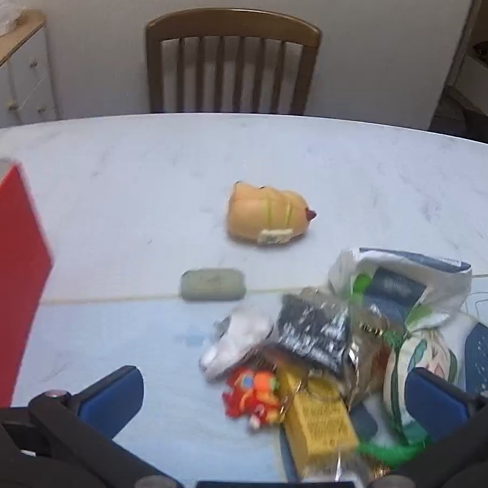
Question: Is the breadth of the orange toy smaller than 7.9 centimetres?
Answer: Yes.

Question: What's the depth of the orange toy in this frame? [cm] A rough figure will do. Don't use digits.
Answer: Twenty-four centimetres.

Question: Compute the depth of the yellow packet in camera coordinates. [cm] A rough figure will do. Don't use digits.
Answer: Twenty-one centimetres.

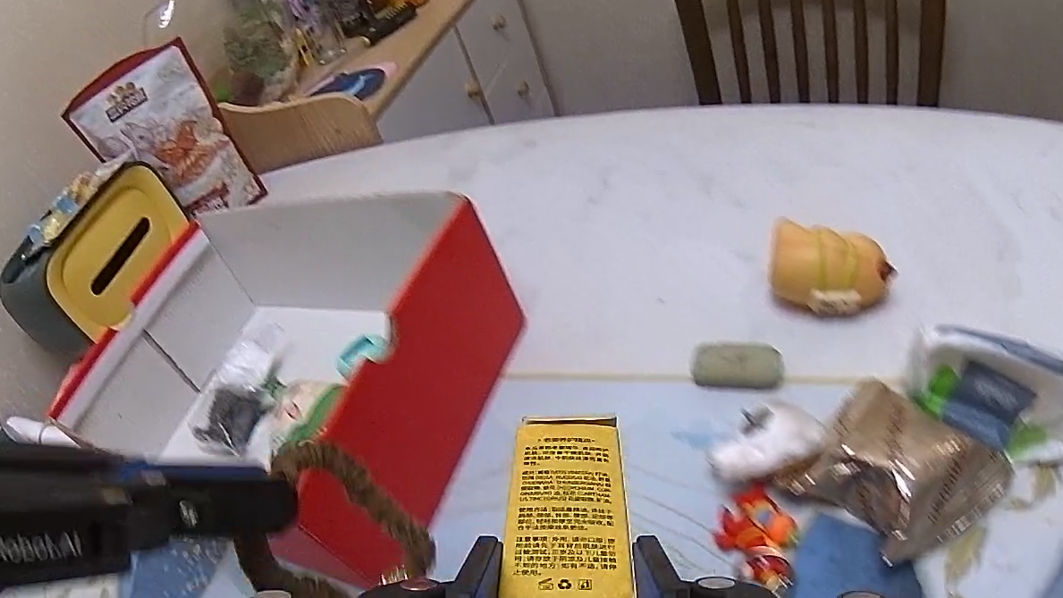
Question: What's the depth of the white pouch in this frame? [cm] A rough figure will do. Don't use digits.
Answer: Twenty-nine centimetres.

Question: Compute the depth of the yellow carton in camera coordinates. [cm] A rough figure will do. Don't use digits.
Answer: Thirteen centimetres.

